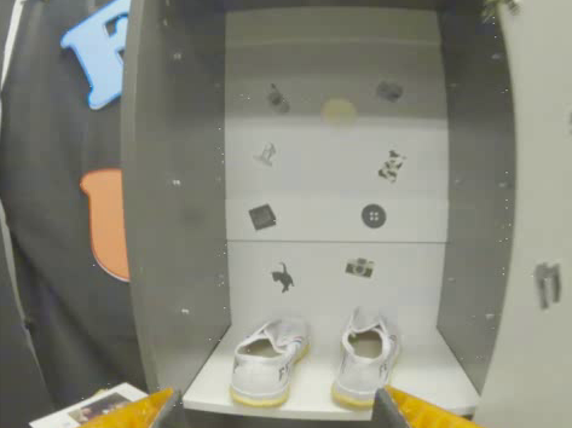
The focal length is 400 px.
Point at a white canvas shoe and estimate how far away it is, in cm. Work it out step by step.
Position in the image: (276, 345)
Edges: (235, 356), (294, 365)
Size in the image = √((294 - 235)² + (365 - 356)²) = 60 px
Physical size ≈ 6.6 cm
Depth = focal length × physical size / size in the image = 400 × 6.6 / 60 = 44.0 cm
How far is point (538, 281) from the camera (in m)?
0.28
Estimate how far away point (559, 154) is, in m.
0.23
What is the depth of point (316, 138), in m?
0.59
